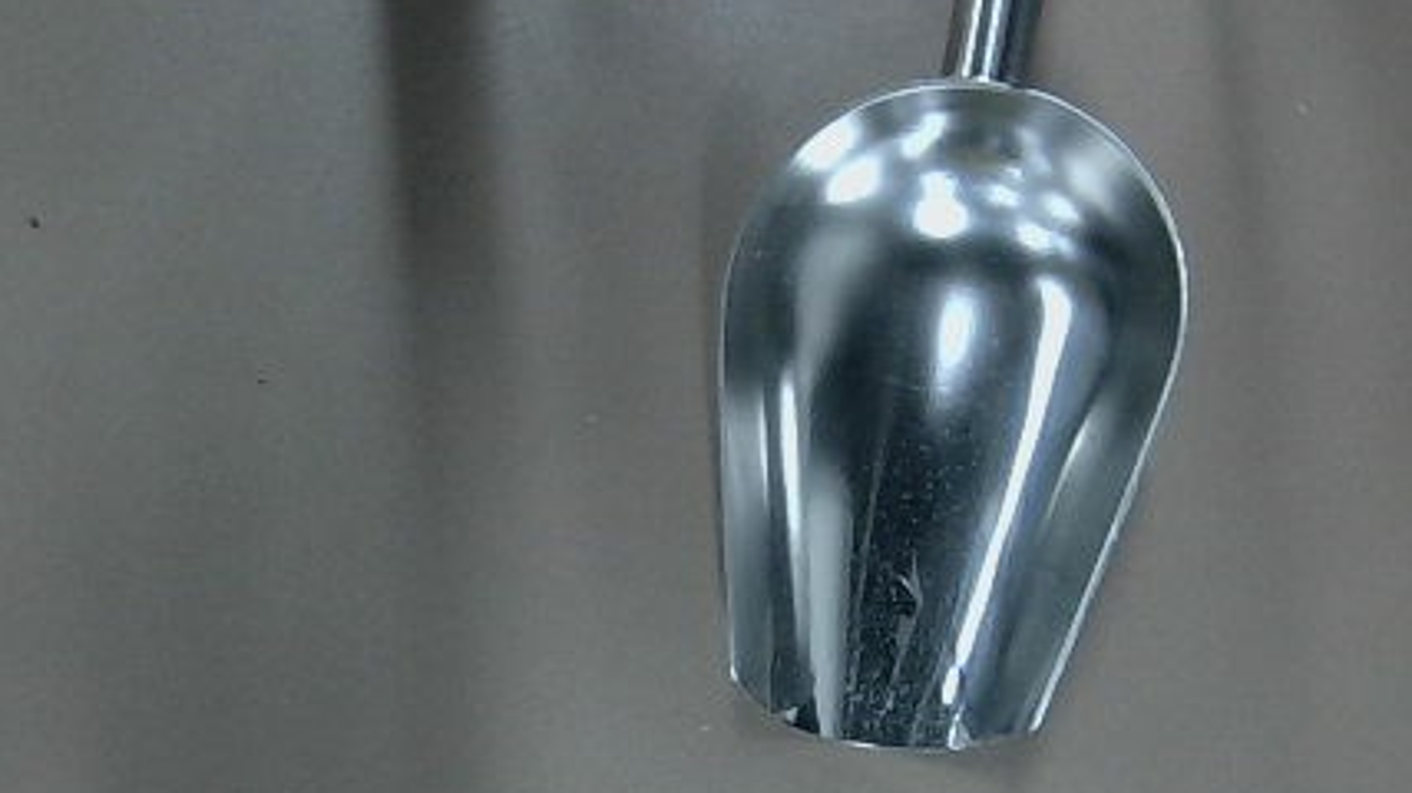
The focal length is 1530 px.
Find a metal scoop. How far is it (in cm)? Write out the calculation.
Location: (957, 289)
Edge pixels: (739, 251), (1178, 251)
Size in the image = 1178 - 739 = 439 px
Physical size ~ 9.3 cm
Depth = focal length * physical size / size in the image = 1530 * 9.3 / 439 = 32.4 cm
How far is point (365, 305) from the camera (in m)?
0.360
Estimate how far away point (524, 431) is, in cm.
36.0
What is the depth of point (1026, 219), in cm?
32.2
